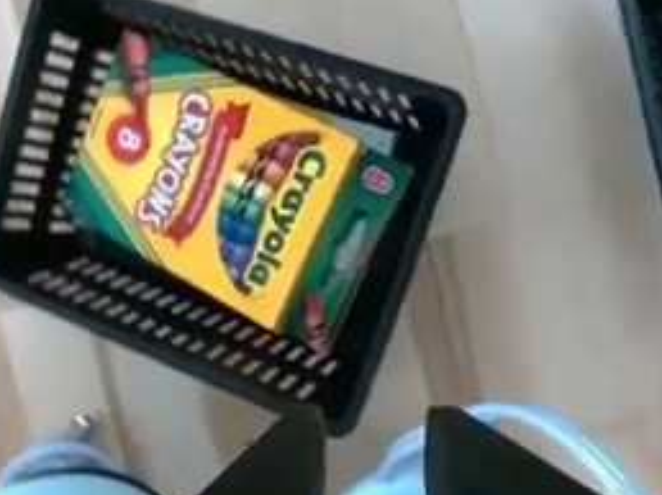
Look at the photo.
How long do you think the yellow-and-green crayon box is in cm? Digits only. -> 11.1
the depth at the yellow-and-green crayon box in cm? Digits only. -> 28.8
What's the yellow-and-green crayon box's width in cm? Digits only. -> 7.0
